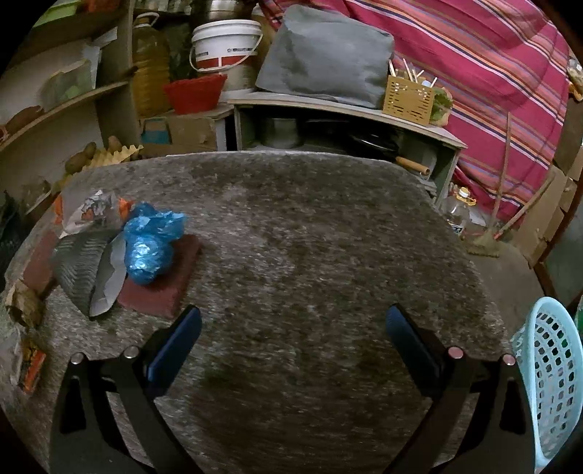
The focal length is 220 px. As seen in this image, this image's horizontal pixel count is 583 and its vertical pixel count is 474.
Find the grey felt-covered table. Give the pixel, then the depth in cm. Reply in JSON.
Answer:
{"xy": [309, 226], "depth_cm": 23.2}

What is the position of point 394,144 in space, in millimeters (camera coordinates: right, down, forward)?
(360, -335, 683)

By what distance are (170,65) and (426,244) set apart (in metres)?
1.07

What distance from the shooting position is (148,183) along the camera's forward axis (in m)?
0.29

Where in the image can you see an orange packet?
[34,361]

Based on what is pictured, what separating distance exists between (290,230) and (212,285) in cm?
9.4

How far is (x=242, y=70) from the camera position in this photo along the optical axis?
693 millimetres

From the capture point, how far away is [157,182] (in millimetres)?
287

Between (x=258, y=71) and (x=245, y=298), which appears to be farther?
(x=258, y=71)

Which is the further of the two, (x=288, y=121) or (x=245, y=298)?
(x=288, y=121)

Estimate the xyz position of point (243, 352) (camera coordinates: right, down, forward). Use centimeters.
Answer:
(-3.3, 7.6, 13.5)

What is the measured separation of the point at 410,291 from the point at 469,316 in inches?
2.70

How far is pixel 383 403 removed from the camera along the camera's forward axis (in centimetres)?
10.8

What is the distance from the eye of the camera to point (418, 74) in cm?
48.1

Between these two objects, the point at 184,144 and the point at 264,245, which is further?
the point at 184,144

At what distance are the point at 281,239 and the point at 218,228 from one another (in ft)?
0.22

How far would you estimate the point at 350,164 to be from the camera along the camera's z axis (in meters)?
0.34

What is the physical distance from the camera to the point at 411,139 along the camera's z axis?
2.163 ft

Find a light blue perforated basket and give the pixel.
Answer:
[550,383]

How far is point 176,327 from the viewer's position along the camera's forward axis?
0.271 feet
